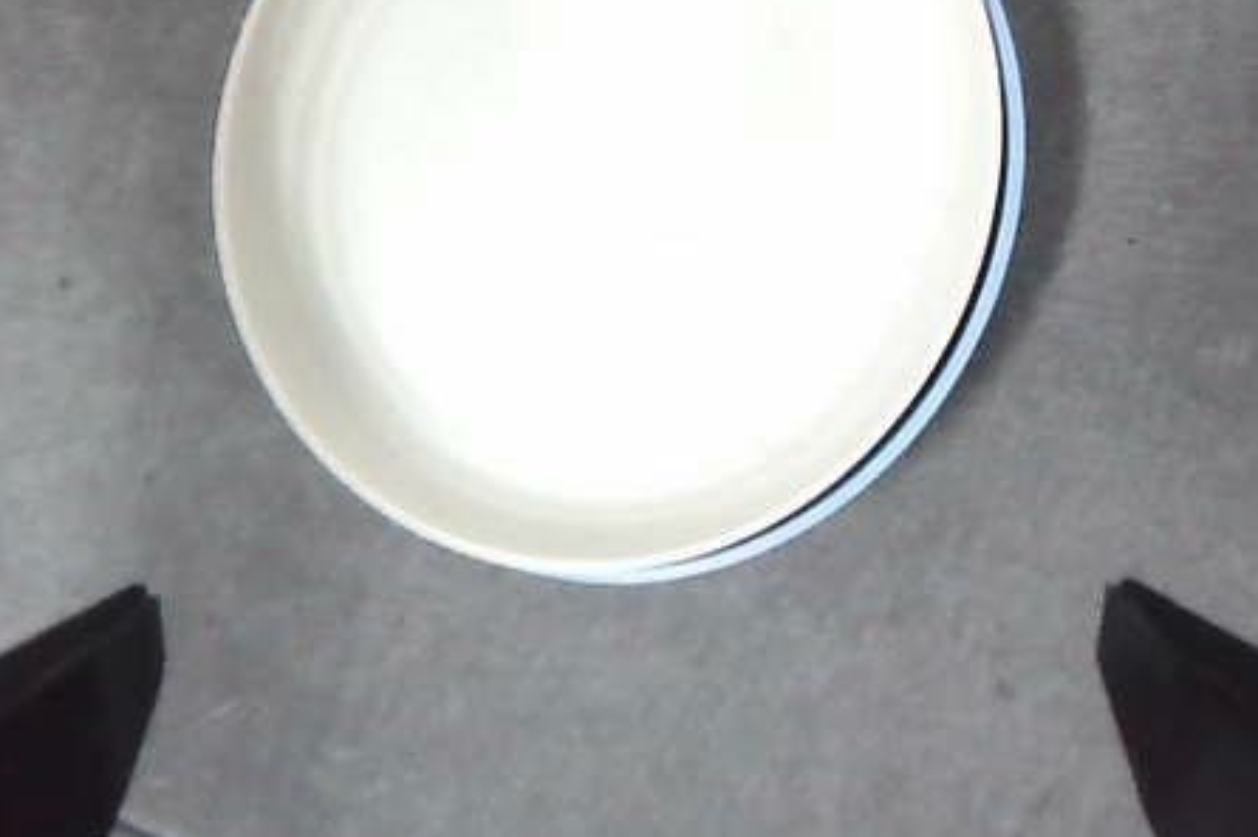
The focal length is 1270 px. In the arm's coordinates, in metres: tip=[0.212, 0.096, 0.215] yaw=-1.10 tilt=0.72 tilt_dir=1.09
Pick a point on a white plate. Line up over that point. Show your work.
White plate: at (612, 165)
Going straight down, the gripper lands at: (1011, 601)
Error right in the image ≈ -0.097 m
Error up in the image ≈ 0.112 m
Image right, in the arm's axes = (cos(yaw), sin(yaw)) = (cos(-1.10), sin(-1.10)) = (0.454, -0.891)
Image up, in the arm's axes = (-sin(yaw), cos(yaw)) = (0.891, 0.454)
Move = error right · image right + error up · image up = -0.097 · (0.454, -0.891) + 0.112 · (0.891, 0.454) = (0.056, 0.137) m
Goal = tip + move = (0.212, 0.096) + (0.056, 0.137) = (0.268, 0.233) m
Length of the move = √(0.056² + 0.137²) = 0.148 m
Lined up already (within 0.02 m)? 0.148 ≥ 0.02, so no
